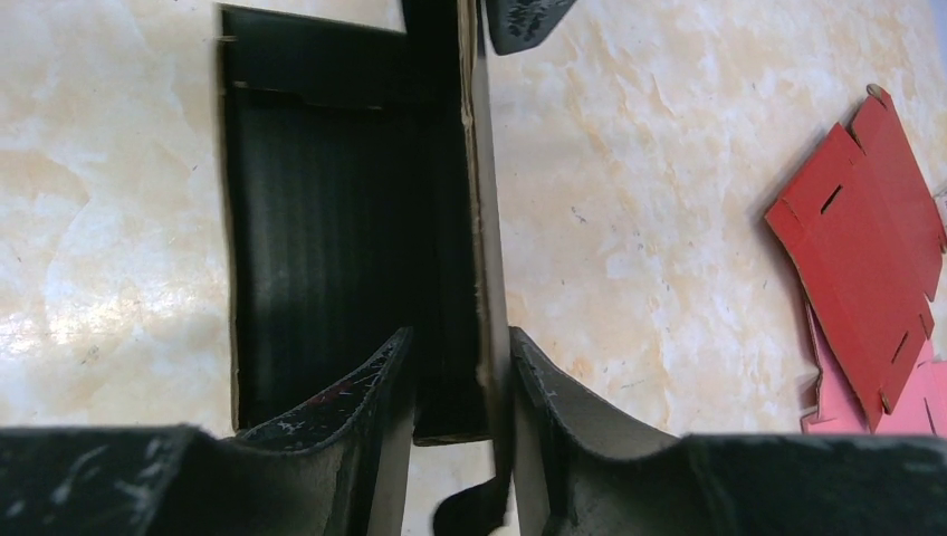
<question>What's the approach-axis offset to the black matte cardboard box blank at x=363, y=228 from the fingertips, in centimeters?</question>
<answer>5.5 cm forward.</answer>
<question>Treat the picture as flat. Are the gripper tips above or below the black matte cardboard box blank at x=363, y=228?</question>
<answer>In the picture, the gripper tips are below the black matte cardboard box blank at x=363, y=228.</answer>
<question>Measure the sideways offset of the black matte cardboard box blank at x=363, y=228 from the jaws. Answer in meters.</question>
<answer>Best guess: 0.039 m to the left.</answer>
